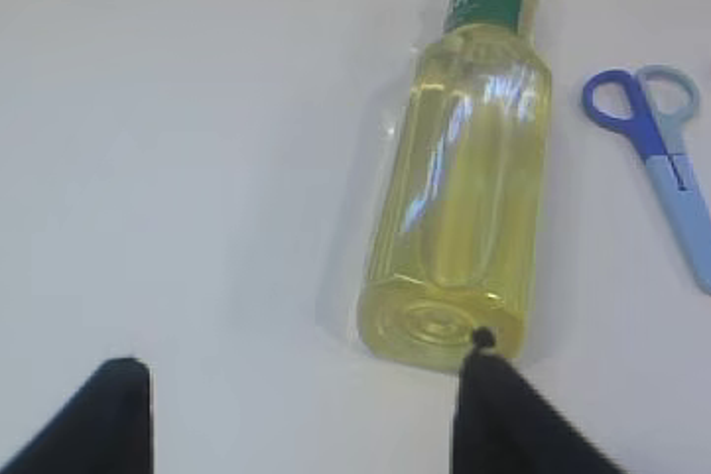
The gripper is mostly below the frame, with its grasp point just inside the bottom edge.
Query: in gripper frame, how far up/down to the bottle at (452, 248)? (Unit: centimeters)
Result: down by 7.9
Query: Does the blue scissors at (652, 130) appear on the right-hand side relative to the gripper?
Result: Yep.
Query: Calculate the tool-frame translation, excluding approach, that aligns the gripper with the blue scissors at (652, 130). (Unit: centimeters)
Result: right by 16.4 / down by 6.9
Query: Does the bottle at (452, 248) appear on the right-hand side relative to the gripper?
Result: Yep.
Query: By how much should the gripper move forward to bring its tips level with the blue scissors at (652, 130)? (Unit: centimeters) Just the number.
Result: 32.5
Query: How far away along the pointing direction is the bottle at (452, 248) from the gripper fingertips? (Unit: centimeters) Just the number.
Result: 22.1
